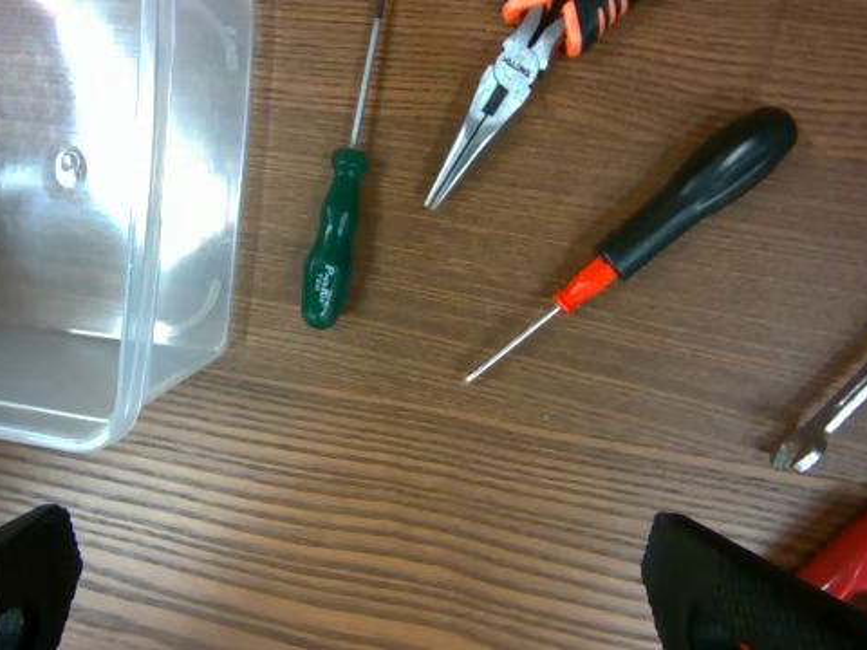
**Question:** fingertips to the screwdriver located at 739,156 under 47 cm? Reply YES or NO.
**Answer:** YES.

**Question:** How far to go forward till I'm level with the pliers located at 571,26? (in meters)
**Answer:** About 0.163 m.

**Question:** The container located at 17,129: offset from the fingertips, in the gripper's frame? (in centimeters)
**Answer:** Left: 16.2 cm, up: 4.1 cm and forward: 21.3 cm.

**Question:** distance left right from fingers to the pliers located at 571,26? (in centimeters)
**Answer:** Right: 7.5 cm.

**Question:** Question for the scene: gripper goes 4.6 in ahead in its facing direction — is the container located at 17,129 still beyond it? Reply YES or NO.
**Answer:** YES.

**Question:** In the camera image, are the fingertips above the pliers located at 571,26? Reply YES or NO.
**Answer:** NO.

